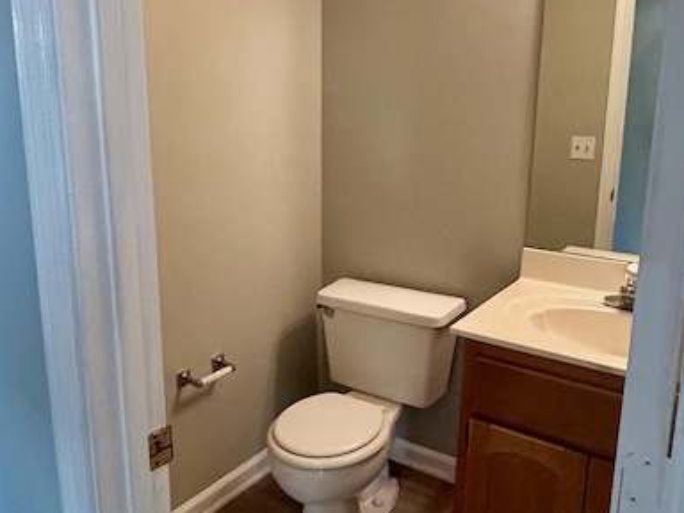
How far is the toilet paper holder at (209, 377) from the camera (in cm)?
204.7
